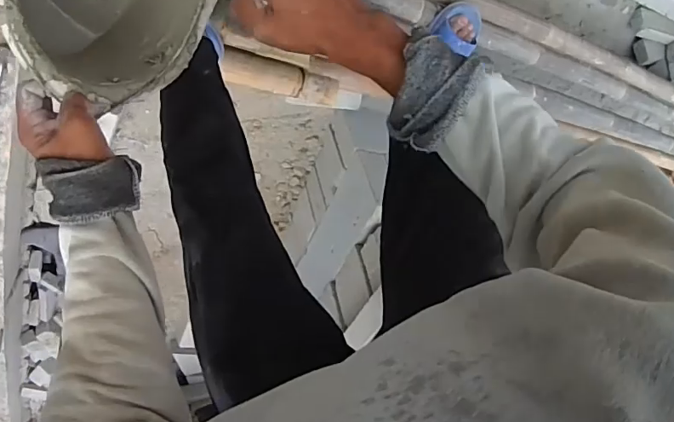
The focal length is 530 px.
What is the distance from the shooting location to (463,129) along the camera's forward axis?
1.265ft

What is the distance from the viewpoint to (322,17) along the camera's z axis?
0.379 meters

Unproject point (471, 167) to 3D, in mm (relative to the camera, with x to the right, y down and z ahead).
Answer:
(103, -31, 392)

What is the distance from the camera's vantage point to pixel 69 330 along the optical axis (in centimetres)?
40.5

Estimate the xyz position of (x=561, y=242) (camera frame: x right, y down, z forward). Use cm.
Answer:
(14.6, 2.4, 31.9)

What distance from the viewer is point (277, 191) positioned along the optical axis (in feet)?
5.545

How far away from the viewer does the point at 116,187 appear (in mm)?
408

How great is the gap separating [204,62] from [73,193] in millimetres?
447

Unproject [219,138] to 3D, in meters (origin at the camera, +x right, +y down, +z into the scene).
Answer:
(-0.150, -0.092, 0.652)

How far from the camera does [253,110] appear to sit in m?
1.455

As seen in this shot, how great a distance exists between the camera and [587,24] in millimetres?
1469

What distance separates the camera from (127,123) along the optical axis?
4.464ft

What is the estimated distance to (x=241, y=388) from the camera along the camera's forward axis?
20.01 inches
